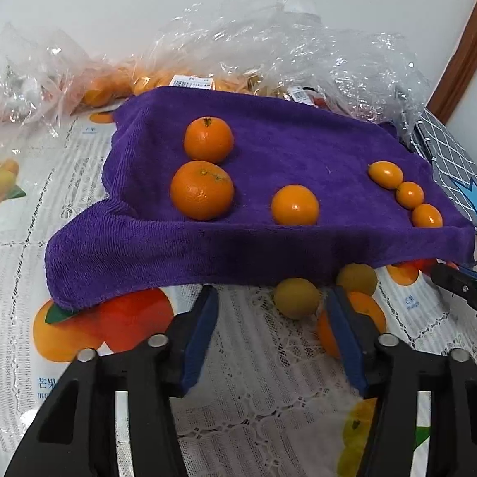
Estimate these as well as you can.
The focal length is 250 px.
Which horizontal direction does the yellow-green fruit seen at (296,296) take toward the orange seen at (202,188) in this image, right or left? left
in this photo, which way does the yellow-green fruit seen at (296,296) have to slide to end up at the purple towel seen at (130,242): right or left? left
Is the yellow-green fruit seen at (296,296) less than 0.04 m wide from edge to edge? Yes
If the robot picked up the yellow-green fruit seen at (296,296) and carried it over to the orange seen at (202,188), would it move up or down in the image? up
